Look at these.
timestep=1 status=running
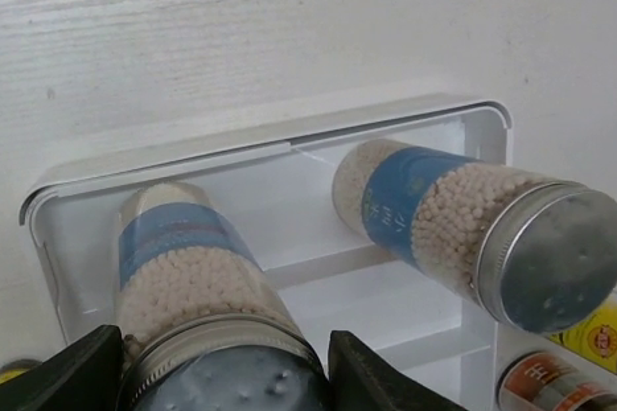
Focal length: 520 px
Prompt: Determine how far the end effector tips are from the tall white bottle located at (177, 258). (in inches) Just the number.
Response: 1.4

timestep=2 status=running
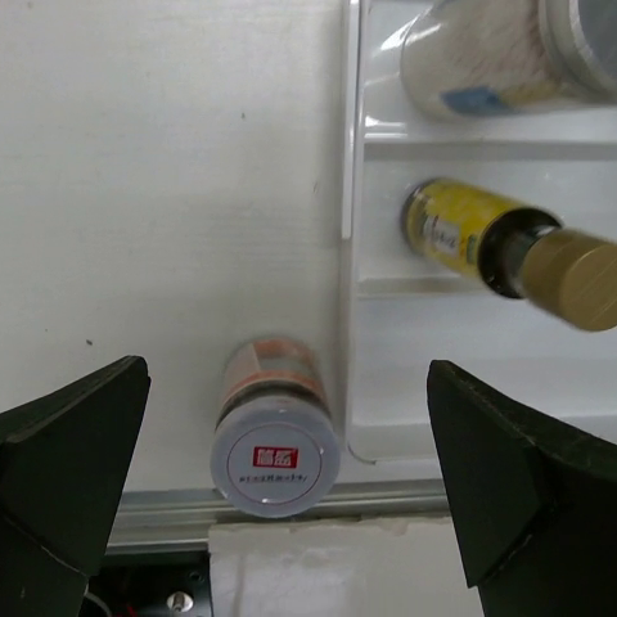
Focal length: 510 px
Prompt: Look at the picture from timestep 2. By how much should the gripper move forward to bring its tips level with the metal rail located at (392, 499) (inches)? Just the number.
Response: 1.8

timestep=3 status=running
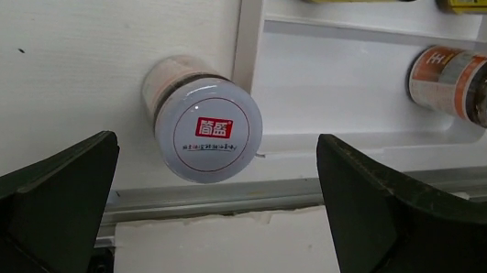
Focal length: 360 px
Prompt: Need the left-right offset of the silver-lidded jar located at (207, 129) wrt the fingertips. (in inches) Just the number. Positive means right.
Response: -0.2

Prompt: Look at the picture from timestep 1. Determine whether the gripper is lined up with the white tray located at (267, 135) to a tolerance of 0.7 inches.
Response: nope

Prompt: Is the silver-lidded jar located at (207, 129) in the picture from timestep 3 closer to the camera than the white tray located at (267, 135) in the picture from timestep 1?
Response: yep

